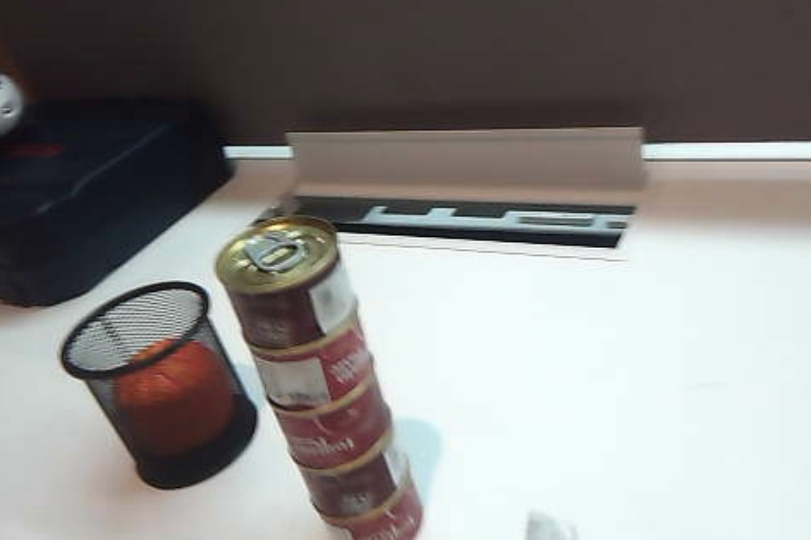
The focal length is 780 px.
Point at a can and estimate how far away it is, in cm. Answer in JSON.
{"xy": [282, 272], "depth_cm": 32.8}
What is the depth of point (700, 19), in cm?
60.0
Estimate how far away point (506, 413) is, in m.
0.480
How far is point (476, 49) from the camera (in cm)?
69.3
